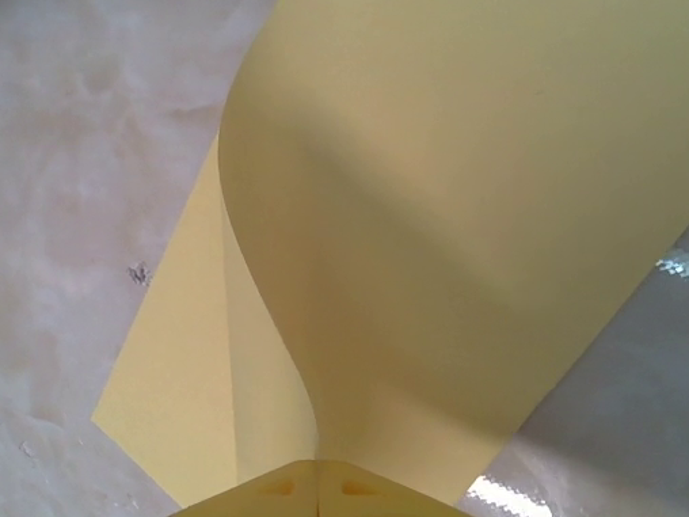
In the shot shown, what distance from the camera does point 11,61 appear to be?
0.475 ft

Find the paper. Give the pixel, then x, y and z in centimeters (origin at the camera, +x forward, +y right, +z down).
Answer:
[494,200], at (10.9, 3.0, -1.2)

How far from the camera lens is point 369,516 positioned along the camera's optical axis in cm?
6.9

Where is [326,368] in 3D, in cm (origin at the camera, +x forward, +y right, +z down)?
(12.4, -0.4, 2.6)

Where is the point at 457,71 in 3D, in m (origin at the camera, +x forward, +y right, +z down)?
(0.109, 0.022, -0.037)

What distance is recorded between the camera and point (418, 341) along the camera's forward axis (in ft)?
0.383

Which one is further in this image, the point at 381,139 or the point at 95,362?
the point at 95,362

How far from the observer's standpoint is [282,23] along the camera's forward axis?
0.120 metres

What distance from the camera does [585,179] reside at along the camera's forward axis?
104mm

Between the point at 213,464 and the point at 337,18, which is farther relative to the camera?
the point at 213,464

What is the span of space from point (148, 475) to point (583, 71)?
145 millimetres

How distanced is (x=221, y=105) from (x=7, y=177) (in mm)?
73

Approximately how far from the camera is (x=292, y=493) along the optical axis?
0.076 meters

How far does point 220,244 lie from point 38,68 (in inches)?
2.84

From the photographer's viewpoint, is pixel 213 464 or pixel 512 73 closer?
pixel 512 73

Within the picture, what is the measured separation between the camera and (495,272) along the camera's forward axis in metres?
0.111

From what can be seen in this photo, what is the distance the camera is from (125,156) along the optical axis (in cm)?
13.6

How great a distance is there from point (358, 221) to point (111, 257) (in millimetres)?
70
